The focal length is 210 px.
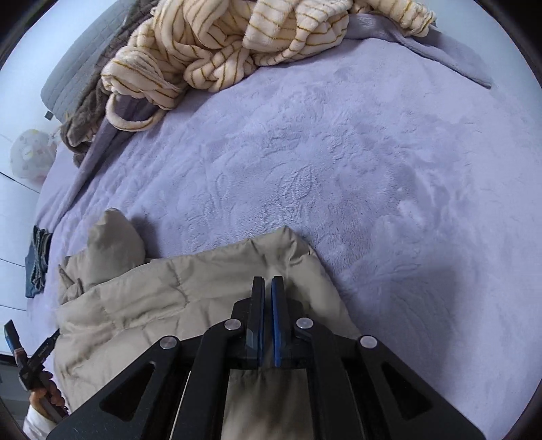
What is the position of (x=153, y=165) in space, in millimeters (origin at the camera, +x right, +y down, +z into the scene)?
(-160, -94, 258)

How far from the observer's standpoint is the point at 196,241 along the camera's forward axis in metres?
0.182

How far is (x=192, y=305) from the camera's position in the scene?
12.6 cm

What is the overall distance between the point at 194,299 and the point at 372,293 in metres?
0.121

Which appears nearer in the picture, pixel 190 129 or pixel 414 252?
pixel 414 252

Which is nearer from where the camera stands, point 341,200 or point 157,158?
point 341,200

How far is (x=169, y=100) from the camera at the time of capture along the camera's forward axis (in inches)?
10.28

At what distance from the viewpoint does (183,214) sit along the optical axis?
0.648ft

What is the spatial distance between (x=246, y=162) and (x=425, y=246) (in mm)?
169

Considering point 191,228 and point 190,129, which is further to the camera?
point 190,129

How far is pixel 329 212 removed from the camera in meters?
0.152

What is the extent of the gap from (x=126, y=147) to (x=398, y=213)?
43.8 cm

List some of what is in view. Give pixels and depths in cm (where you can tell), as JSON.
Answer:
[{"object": "jacket", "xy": [115, 236], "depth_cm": 15.2}, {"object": "striped cream robe", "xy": [220, 44]}]

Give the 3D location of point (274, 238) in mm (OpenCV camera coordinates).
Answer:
(6, 5, 134)

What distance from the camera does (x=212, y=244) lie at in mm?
175

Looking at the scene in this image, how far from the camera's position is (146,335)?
0.386 feet

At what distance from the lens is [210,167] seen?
205mm

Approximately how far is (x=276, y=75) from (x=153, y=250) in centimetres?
27.4
